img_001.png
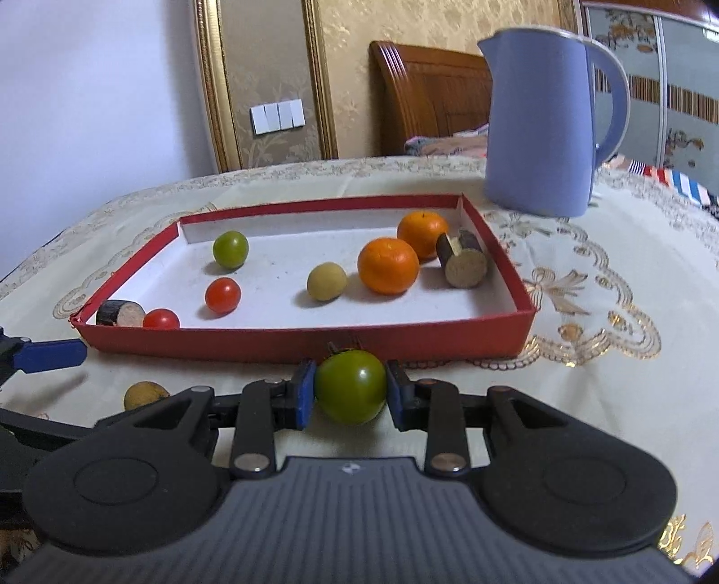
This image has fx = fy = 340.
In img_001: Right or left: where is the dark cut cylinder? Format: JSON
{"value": "left"}
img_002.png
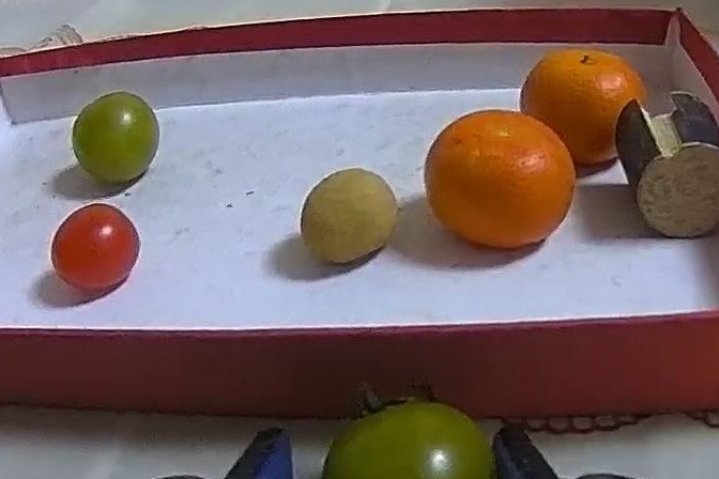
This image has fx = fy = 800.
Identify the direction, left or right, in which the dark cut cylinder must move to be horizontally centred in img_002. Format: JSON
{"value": "left"}
